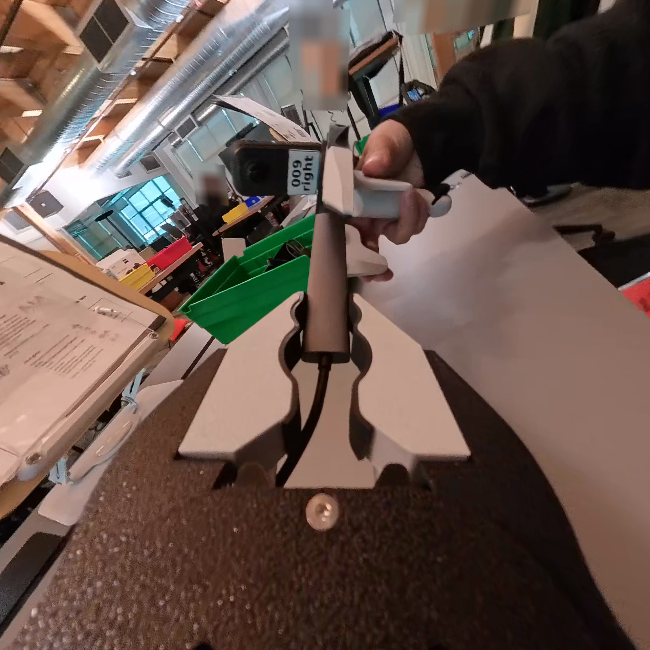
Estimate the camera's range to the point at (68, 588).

Somewhere near 44 mm.

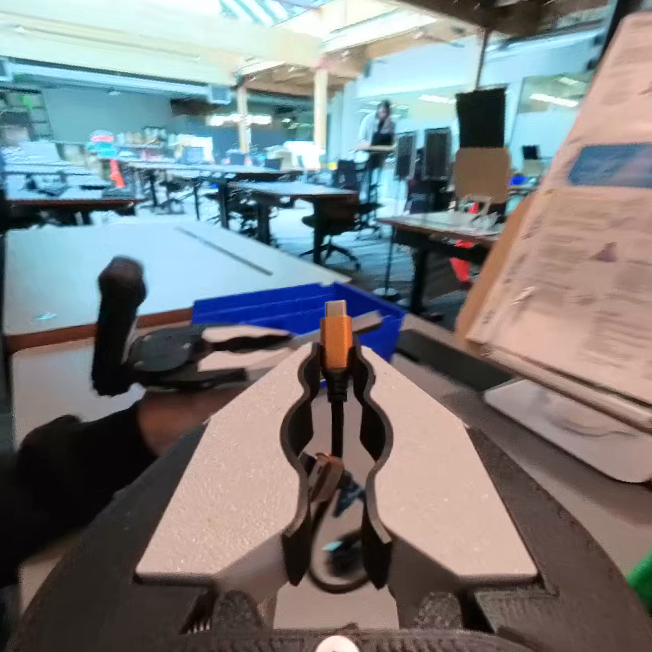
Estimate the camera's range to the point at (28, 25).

Somewhere near 5598 mm.

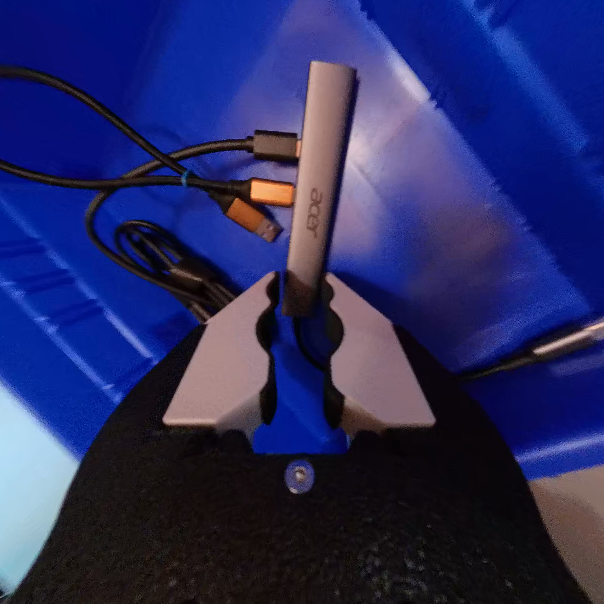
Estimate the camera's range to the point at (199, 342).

Somewhere near 87 mm.

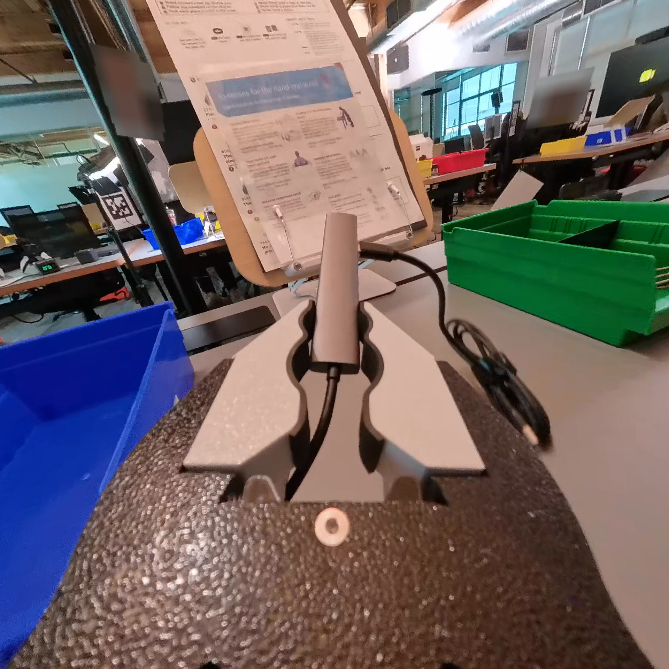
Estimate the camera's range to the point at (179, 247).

Somewhere near 721 mm.

